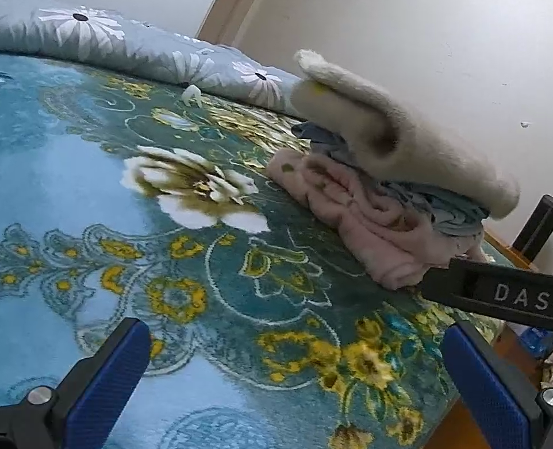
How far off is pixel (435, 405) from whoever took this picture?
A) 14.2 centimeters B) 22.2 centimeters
B
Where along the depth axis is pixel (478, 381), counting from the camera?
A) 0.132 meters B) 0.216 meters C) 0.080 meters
C
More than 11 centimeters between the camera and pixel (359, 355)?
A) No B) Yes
B
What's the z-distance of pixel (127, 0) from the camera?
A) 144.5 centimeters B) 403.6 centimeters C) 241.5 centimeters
A
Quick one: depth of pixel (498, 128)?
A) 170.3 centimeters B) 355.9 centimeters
A
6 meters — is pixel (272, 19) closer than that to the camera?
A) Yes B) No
A
